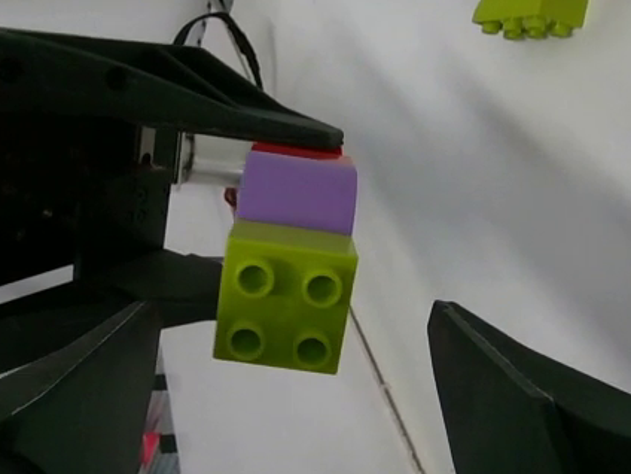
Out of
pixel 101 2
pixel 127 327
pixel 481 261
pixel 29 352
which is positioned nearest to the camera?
pixel 127 327

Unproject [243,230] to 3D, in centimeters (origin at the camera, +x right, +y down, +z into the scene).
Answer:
(-1.8, -0.2, 14.7)

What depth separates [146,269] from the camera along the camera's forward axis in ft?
0.809

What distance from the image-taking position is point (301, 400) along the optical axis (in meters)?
0.524

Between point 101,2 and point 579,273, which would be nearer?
point 579,273

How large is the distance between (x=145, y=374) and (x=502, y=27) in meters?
0.266

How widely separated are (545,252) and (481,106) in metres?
0.099

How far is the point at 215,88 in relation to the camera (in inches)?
8.44

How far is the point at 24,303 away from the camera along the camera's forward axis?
0.664ft

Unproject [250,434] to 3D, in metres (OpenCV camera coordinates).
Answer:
(-0.069, 0.210, 0.625)

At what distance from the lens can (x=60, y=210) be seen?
0.225 metres

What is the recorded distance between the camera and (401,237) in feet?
1.357

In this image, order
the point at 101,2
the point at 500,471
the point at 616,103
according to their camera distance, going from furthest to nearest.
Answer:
1. the point at 101,2
2. the point at 616,103
3. the point at 500,471

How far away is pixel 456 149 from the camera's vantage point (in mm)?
368

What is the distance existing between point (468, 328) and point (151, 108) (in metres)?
0.126

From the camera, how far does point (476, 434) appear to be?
114mm

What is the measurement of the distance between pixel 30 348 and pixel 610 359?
24.4 centimetres

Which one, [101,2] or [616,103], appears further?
[101,2]

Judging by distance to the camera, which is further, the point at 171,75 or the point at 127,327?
the point at 171,75

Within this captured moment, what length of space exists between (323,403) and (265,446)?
13.4 cm

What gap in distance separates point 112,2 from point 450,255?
686 millimetres

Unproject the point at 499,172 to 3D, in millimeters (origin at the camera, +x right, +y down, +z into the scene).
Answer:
(104, -37, 335)

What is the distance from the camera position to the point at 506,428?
0.098 metres
